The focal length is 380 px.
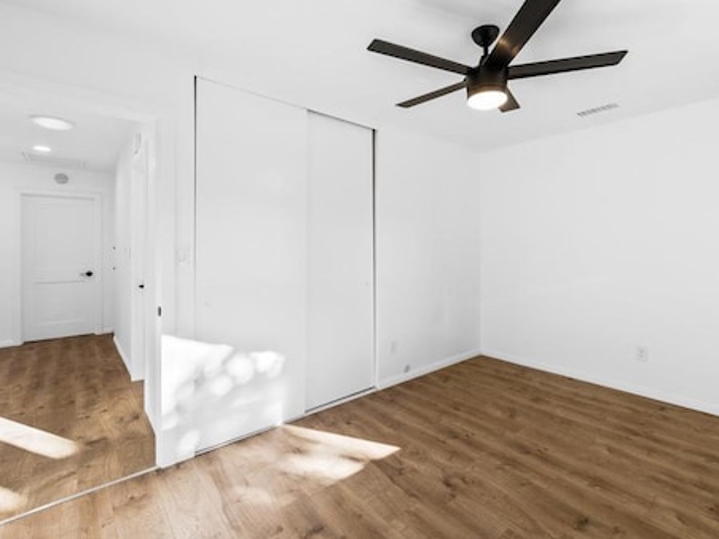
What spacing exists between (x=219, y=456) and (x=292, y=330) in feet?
3.08

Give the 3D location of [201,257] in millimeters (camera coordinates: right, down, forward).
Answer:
(-1011, -85, 2611)

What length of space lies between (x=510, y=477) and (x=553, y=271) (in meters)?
2.39

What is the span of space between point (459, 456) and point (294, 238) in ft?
6.38

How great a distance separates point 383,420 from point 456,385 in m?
1.03

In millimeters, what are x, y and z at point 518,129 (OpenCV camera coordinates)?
(1641, -1422, 3669)

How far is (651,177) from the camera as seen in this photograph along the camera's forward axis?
313 centimetres

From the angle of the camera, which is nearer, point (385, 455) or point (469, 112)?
point (385, 455)

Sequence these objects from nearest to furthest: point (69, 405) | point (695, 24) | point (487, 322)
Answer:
point (695, 24), point (69, 405), point (487, 322)

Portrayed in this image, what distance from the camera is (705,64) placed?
2.22 metres

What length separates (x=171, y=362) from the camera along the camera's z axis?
2492 millimetres

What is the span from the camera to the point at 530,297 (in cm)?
411

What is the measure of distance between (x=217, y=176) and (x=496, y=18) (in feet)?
6.38

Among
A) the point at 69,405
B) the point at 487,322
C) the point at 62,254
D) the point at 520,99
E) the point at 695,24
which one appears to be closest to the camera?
the point at 695,24

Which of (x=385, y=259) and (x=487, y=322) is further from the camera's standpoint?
(x=487, y=322)

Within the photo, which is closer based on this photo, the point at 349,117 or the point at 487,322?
the point at 349,117

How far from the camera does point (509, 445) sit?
2545mm

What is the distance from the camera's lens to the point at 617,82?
2524 millimetres

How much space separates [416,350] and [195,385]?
2.19m

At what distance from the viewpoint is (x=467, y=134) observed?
12.8ft

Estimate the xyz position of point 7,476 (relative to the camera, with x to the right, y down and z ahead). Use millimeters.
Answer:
(-2020, 1193, 2475)

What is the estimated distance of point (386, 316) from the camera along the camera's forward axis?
3.75 m

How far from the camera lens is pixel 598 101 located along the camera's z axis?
2870 mm
